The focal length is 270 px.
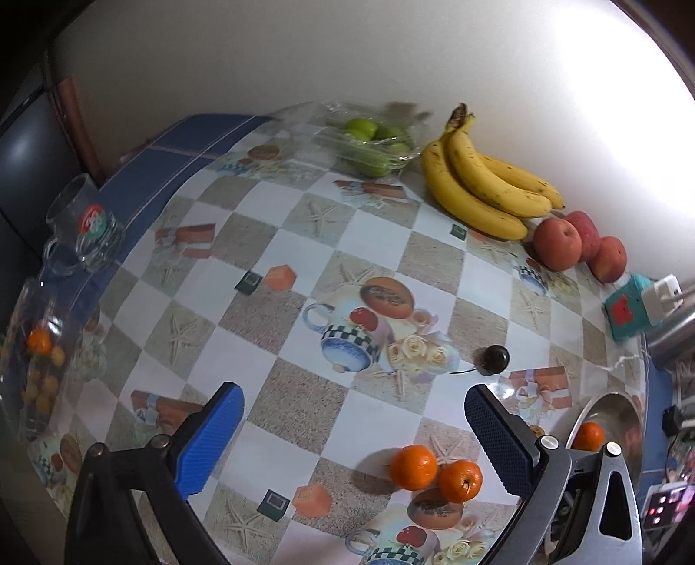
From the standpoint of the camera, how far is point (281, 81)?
34.2cm

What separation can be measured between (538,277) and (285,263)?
308 mm

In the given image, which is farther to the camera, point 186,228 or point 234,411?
point 186,228

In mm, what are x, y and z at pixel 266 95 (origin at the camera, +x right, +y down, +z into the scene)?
(-164, -402, 373)

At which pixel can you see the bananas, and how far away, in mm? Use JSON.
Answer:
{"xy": [482, 183], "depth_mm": 266}

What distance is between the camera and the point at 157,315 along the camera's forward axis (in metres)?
0.22

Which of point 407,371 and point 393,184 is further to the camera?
point 393,184

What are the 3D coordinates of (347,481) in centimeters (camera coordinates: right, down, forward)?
(-0.4, 13.9, 17.9)

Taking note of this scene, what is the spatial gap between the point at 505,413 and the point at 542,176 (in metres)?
0.42

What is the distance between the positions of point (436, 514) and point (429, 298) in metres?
0.20

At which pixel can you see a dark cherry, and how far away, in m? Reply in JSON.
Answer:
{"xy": [493, 360], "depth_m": 0.218}

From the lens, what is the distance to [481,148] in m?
0.33

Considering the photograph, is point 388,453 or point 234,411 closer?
point 234,411

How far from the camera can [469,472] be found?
0.16 meters

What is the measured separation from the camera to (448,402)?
0.703 feet

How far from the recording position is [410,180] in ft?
1.12

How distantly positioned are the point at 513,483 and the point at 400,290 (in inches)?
8.19

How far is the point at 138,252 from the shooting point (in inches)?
9.95

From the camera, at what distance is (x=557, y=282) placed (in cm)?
28.6
